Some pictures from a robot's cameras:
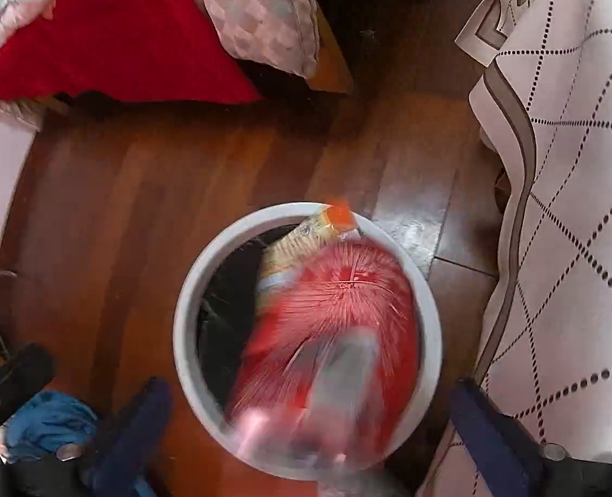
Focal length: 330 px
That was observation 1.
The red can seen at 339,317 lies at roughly 198 millimetres from the camera.
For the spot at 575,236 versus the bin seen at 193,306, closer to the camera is the spot at 575,236.
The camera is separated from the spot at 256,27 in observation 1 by 373 millimetres.
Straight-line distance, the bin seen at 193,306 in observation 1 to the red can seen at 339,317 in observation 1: 178 millimetres.
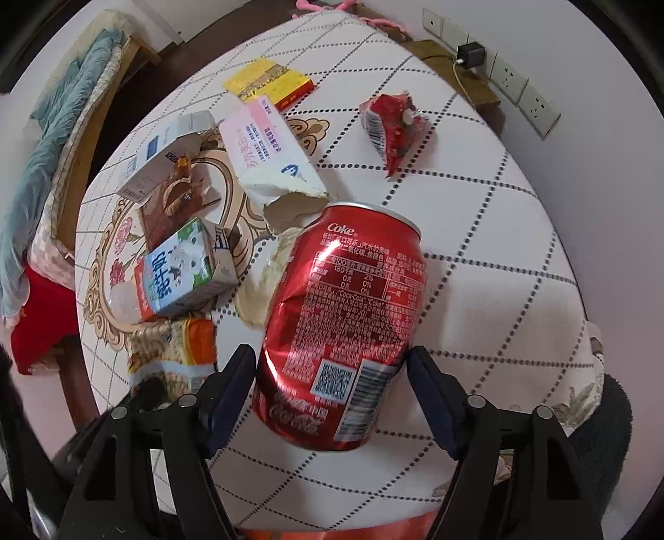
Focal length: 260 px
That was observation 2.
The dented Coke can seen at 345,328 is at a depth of 97 millimetres.
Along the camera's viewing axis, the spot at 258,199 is 145 millimetres out.
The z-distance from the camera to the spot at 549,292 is 123 millimetres.
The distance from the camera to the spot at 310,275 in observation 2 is 101 millimetres.
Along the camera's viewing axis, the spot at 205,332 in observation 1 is 332 millimetres out.
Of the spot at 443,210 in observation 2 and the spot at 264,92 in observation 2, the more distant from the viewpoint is the spot at 264,92 in observation 2.
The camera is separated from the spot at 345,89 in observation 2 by 174 millimetres.
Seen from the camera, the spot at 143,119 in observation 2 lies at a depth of 262 millimetres.
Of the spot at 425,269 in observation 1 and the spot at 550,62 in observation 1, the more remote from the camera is the spot at 425,269 in observation 1.
